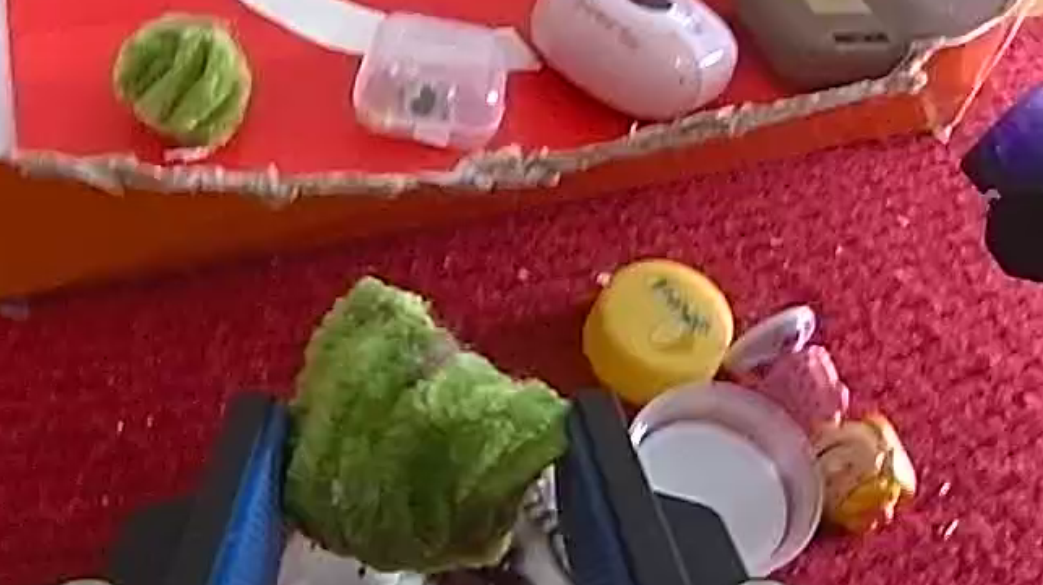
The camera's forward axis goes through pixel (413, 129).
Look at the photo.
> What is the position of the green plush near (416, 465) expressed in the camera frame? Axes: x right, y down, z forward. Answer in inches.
[0.0, 1.3, 4.1]
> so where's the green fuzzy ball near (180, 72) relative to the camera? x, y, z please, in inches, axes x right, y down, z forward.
[-1.9, -0.8, 7.9]
